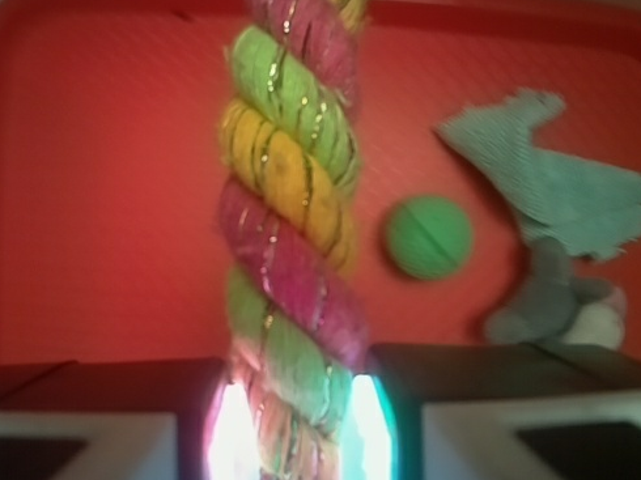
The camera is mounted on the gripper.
how far apart the spot at (373, 160) and the spot at (71, 169)
In cm, please. Somewhere around 15.9 centimeters.
For this image, determine the depth of the spot at (55, 241). In cm, please. I'd estimate 21.6 centimeters.
If I drew a straight line from the spot at (55, 241) to the spot at (89, 73), how long would it be? In cm, please. Best guess: 9.1 centimeters.
What's the camera depth reading for the spot at (71, 169)? In cm, please. Depth: 21.3 centimeters.
